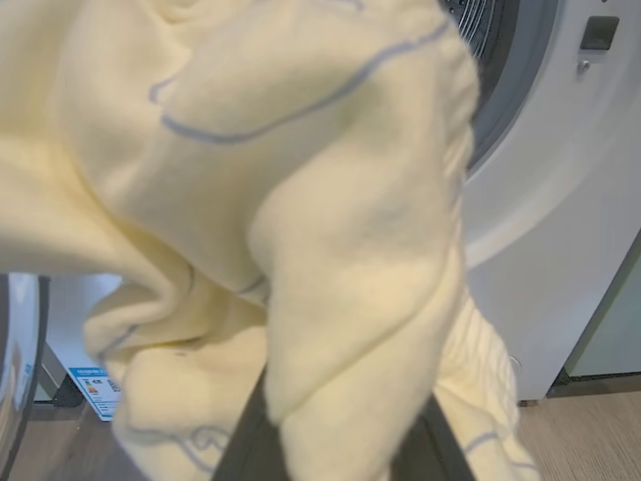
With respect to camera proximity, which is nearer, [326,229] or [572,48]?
[326,229]

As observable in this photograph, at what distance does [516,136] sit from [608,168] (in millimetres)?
80

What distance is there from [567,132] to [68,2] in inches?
13.82

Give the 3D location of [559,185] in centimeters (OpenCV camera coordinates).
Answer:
(20.2, -4.6, 35.3)

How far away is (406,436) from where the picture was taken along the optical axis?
0.066m

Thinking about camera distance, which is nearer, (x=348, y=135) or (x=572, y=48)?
(x=348, y=135)

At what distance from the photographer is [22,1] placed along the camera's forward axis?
85 mm

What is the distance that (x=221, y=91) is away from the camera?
64mm

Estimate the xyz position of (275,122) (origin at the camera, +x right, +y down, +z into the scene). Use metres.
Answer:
(-0.007, -0.018, 0.066)

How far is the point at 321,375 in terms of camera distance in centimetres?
6.4

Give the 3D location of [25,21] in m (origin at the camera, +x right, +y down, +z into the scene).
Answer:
(-0.057, -0.043, 0.085)

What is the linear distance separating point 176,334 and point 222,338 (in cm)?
1.1

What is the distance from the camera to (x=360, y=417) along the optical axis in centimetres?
6.3

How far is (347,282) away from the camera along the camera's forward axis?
2.53 inches

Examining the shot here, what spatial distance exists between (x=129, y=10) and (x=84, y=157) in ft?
0.102

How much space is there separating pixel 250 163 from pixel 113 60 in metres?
0.036

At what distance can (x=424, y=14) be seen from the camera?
7.3 cm

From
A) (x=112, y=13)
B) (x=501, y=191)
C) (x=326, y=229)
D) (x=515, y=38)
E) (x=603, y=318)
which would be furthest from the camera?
(x=603, y=318)

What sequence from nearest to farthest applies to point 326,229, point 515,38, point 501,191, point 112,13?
point 326,229, point 112,13, point 515,38, point 501,191

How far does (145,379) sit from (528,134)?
1.102ft

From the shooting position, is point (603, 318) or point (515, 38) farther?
point (603, 318)

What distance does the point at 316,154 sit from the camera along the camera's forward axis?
0.068 meters

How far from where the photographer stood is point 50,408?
2.072 ft
